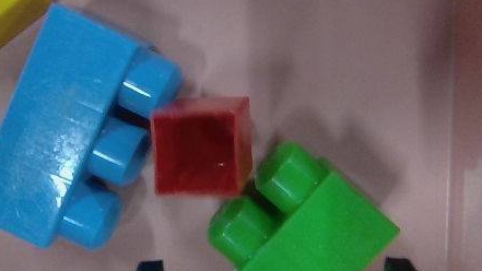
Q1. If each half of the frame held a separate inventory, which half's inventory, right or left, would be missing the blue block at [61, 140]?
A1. right

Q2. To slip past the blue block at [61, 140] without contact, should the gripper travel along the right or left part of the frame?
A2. right

